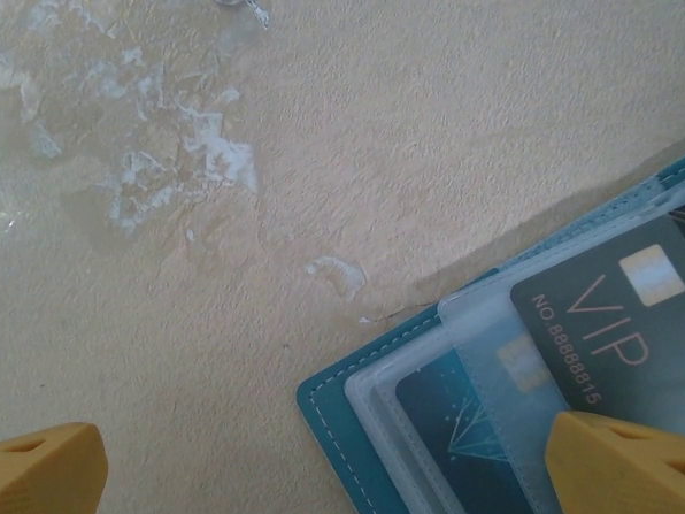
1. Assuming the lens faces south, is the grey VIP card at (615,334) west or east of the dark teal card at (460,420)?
west
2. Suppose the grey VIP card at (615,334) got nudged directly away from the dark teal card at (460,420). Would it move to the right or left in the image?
right
